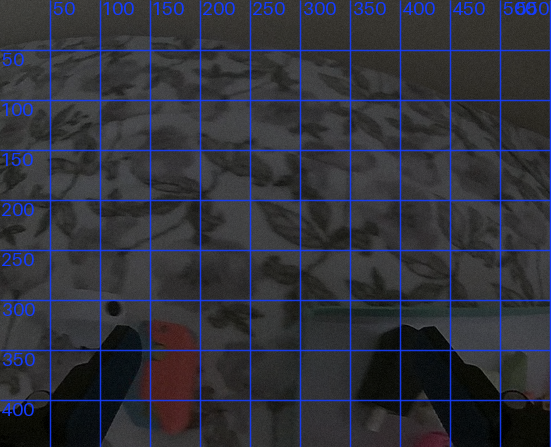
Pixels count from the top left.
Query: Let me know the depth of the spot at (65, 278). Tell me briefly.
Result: Roughly 21.3 cm from the viewpoint.
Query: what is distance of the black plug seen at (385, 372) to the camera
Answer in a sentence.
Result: The black plug seen at (385, 372) sits about 16.8 cm away.
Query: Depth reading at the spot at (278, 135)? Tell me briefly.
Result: 29.3 cm, roughly.
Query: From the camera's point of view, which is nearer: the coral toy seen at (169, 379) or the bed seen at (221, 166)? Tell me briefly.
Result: The coral toy, I think.
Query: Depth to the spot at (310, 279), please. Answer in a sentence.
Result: I'd estimate 23.2 cm.
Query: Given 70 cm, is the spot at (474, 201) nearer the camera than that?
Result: Yes.
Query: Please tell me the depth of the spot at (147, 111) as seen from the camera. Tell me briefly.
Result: Estimated at 29.7 cm.
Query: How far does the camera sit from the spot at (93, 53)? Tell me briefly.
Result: Close to 34.7 cm.
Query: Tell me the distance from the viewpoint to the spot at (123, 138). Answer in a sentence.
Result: It's about 27.6 cm away.
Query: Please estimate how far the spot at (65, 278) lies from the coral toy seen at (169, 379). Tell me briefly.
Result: Around 11.6 cm, point to point.
